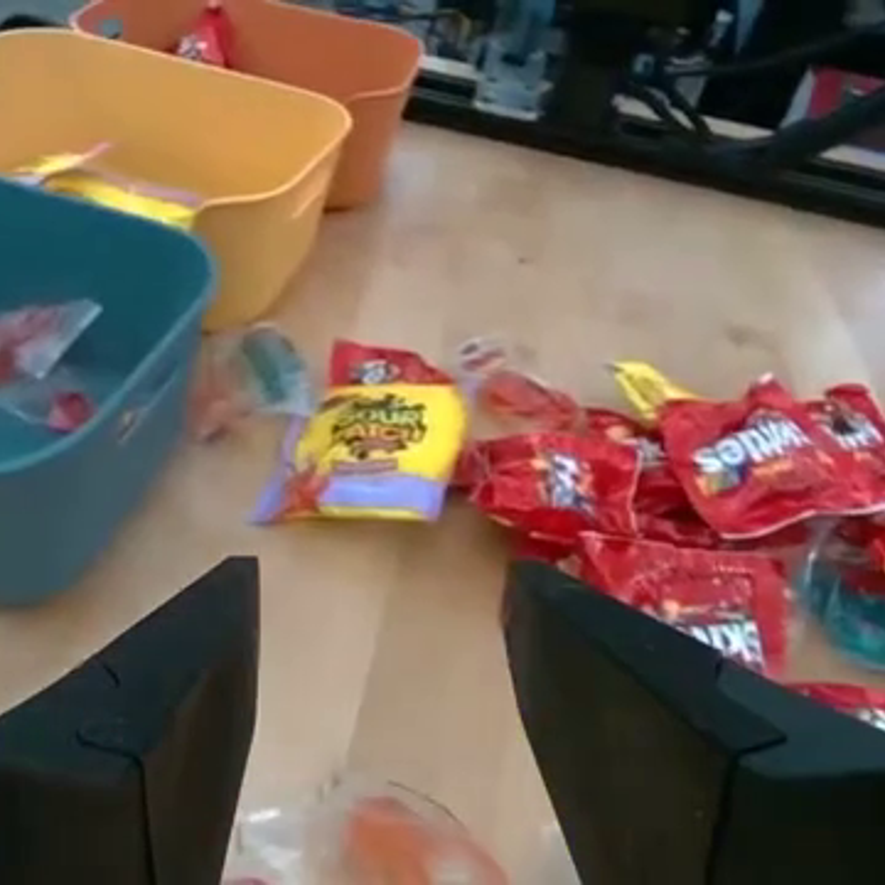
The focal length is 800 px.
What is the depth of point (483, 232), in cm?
50.7
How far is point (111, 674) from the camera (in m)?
0.070
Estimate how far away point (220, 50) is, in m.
0.547
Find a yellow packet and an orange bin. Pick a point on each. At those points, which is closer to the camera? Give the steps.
Yellow packet: pixel (372, 453), depth ≈ 30.6 cm
Orange bin: pixel (338, 57), depth ≈ 55.2 cm
Comparison: 30.6 < 55.2
Closer: yellow packet
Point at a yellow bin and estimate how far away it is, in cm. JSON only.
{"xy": [20, 97], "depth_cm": 43.2}
